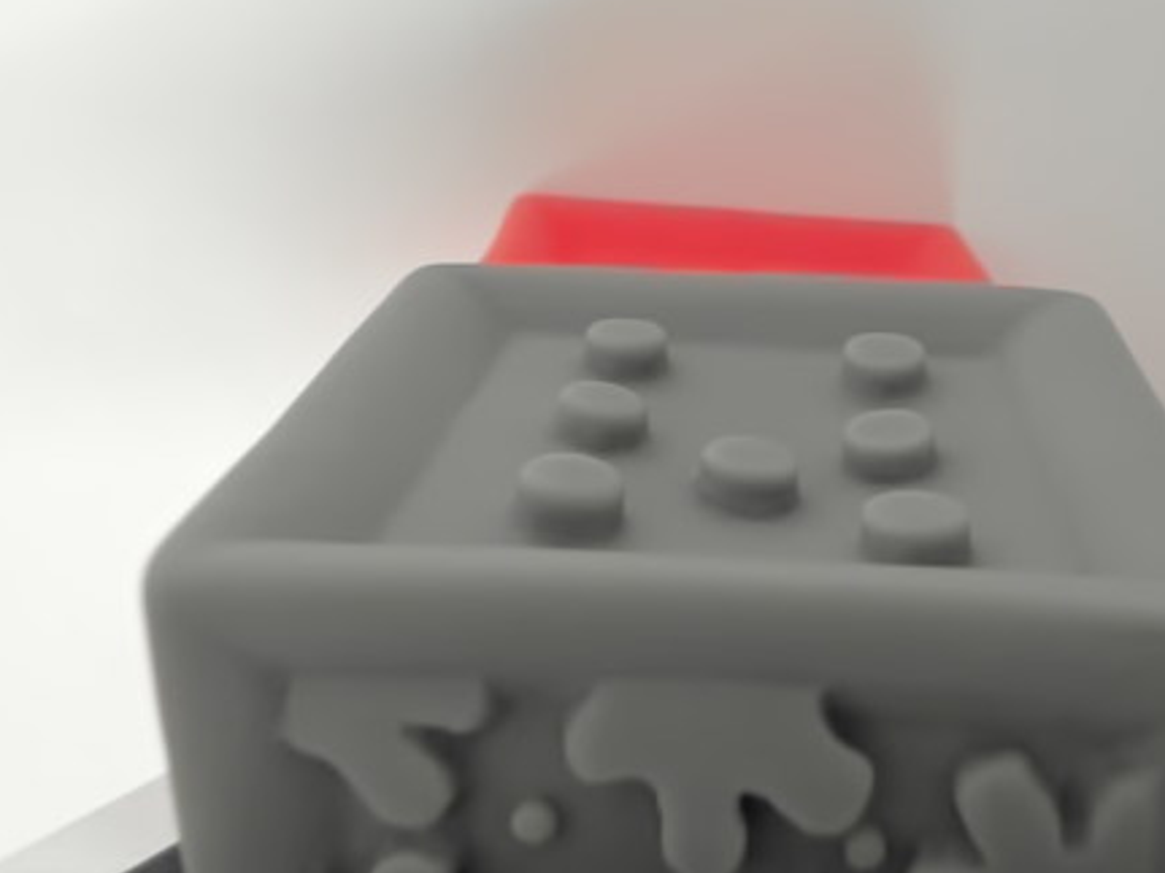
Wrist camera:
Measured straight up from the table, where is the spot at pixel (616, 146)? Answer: Its height is 0 mm.
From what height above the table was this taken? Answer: The camera is at 165 mm.
